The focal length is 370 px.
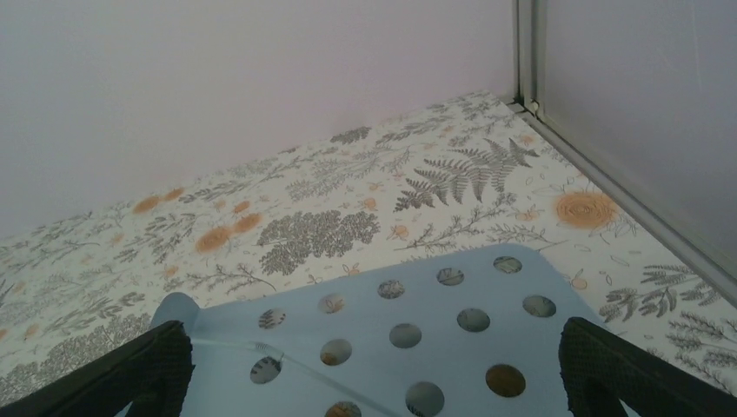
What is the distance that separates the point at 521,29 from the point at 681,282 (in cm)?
35.3

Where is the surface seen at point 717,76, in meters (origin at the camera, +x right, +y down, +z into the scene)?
(0.235, -0.091, 0.251)

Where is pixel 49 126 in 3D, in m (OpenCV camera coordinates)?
(-0.408, -0.109, 0.469)

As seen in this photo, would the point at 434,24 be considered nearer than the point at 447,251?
No

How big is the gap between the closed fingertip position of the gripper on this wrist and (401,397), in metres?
0.123

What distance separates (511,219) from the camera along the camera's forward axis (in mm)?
317

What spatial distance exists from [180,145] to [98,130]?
0.099 metres

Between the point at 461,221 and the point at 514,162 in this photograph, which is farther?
the point at 514,162

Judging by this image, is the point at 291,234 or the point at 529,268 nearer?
the point at 529,268

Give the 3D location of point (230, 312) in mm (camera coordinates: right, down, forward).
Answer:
(-108, 78, 289)

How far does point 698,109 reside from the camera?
0.271m

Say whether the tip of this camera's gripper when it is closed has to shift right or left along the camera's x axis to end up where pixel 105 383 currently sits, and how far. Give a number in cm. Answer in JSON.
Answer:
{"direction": "left", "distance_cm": 5.0}

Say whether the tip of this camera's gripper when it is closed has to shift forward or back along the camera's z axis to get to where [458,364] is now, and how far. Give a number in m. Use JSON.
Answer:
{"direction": "forward", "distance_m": 0.115}

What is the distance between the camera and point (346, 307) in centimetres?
25.5

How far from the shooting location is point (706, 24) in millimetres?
248

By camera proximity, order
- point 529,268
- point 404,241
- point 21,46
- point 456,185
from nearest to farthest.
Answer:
1. point 529,268
2. point 404,241
3. point 456,185
4. point 21,46

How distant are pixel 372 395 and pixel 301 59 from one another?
40.0cm

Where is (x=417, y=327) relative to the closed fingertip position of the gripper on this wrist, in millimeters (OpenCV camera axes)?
(28, 39, 138)

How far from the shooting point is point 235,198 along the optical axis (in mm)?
466

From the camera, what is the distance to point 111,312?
14.15 inches

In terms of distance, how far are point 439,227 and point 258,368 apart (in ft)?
0.609

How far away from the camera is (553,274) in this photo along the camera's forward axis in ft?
0.855

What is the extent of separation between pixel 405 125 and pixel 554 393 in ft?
1.225

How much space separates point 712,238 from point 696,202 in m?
0.033

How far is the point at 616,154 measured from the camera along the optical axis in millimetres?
369

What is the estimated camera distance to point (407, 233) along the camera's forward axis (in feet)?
1.105

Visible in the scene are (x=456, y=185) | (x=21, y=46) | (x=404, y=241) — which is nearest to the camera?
(x=404, y=241)
